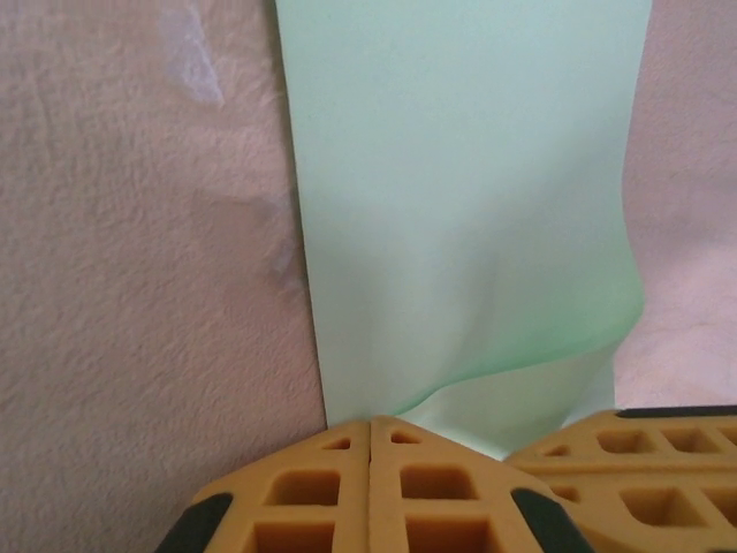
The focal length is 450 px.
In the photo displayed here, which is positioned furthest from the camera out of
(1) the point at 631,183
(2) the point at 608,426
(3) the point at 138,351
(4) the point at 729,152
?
(4) the point at 729,152

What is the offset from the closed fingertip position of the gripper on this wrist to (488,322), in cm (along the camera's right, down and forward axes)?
(2.9, -2.3, 1.2)

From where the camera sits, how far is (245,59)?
59 millimetres

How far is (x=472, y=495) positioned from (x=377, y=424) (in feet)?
0.081

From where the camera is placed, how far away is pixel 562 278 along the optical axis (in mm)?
120

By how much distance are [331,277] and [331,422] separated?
3.0cm

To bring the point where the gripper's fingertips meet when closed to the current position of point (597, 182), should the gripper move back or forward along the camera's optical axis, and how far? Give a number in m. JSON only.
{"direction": "forward", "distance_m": 0.023}

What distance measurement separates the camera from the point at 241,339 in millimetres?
71

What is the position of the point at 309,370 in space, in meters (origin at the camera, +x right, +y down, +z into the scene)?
(-0.010, 0.017, 0.080)

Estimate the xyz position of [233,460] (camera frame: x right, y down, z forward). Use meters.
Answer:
(-0.022, 0.032, 0.077)

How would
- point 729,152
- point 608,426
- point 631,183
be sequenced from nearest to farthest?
1. point 608,426
2. point 631,183
3. point 729,152

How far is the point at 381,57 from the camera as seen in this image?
0.230ft

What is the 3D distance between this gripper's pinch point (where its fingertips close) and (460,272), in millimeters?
40

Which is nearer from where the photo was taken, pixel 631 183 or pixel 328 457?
pixel 328 457

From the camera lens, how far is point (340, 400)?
0.282 ft

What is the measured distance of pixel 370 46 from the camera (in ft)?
0.224

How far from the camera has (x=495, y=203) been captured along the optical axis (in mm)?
96

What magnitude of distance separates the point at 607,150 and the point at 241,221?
0.321 ft

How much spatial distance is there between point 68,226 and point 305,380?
0.045 meters

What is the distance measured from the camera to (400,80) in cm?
7.3

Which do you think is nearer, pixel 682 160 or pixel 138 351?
pixel 138 351

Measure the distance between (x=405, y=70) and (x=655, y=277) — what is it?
0.131 m

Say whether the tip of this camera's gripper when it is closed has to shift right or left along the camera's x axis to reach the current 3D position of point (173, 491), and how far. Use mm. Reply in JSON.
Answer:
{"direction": "left", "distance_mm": 32}

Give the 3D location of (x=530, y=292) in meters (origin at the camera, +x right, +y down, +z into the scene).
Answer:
(0.042, 0.005, 0.113)

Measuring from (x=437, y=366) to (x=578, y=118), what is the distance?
2.60 inches

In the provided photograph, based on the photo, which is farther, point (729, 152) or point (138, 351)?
point (729, 152)

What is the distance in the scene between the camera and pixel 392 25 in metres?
0.069
